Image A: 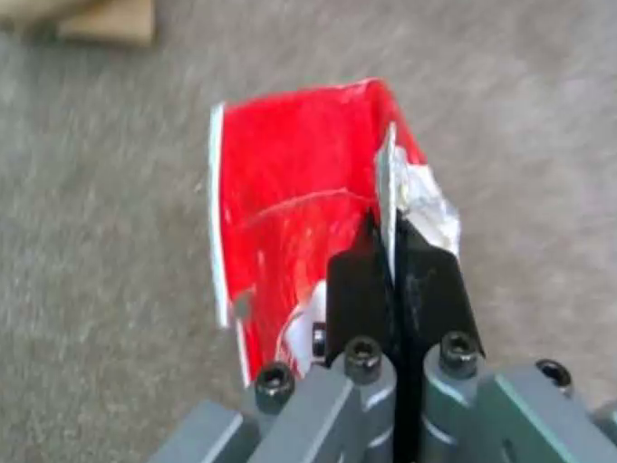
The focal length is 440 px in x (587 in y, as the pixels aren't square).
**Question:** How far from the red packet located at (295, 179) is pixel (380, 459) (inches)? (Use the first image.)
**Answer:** 3.3 in

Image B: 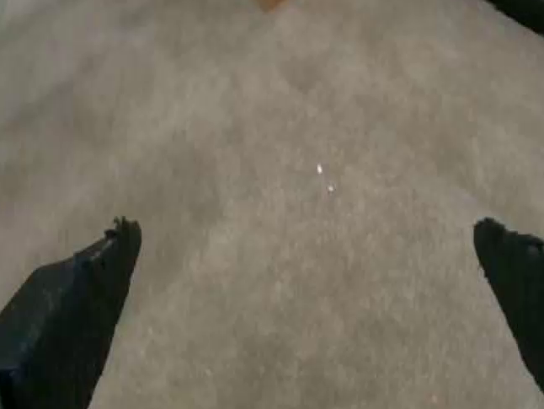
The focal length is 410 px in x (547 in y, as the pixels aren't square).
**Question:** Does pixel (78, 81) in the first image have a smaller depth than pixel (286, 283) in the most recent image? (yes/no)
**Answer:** yes

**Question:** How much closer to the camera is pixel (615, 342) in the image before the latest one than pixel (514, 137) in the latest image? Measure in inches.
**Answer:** 14.9 in

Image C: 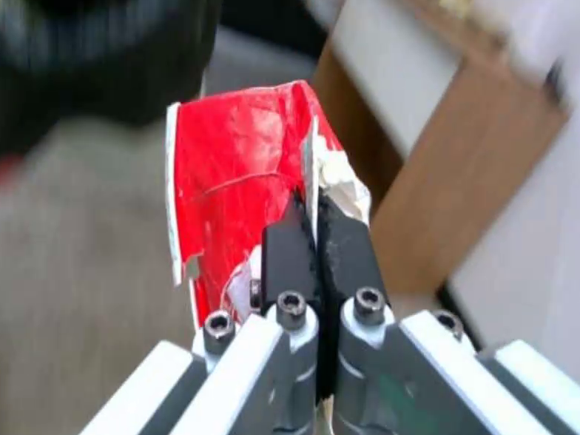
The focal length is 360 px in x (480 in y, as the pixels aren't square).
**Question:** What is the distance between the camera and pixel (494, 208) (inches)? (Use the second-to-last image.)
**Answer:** 22.6 in

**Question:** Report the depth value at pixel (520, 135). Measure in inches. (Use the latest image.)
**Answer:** 28.3 in

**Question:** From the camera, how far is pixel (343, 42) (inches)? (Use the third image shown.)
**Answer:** 33.5 in

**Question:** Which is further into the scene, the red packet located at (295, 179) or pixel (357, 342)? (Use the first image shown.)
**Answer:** the red packet located at (295, 179)

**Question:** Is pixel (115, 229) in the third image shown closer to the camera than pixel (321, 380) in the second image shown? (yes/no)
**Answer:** no

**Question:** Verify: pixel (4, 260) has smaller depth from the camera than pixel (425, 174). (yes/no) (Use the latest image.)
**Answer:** yes

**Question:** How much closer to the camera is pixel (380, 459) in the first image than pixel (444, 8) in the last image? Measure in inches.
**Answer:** 22.9 in

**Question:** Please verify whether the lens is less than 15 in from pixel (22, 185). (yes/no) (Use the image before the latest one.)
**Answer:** no

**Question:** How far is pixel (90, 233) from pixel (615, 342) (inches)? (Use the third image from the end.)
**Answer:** 12.3 in

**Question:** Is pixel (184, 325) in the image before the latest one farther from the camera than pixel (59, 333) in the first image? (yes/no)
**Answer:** yes

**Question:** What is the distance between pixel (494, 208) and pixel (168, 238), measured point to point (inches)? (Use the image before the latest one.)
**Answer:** 17.9 in

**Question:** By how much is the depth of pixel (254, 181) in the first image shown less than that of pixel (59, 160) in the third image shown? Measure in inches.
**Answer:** 19.8 in

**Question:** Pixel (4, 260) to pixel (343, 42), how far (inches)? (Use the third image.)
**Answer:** 29.0 in

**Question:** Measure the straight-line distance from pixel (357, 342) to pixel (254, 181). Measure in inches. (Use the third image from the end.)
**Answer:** 3.1 in

